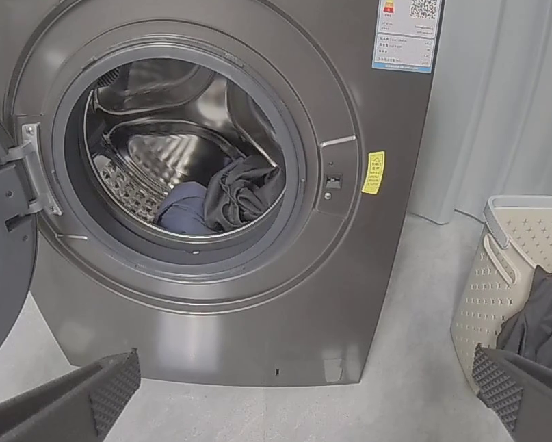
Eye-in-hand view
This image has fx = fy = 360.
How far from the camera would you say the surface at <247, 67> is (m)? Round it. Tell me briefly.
The depth of the surface at <247, 67> is 0.35 m.
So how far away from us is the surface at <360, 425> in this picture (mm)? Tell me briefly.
The surface at <360, 425> sits 625 mm from the camera.
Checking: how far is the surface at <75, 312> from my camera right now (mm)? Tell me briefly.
The estimated depth of the surface at <75, 312> from the camera is 577 mm.
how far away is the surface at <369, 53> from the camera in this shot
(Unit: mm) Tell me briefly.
In this image, the depth of the surface at <369, 53> is roughly 332 mm.
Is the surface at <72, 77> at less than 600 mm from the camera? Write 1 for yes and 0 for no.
1
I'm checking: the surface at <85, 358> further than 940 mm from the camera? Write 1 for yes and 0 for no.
0
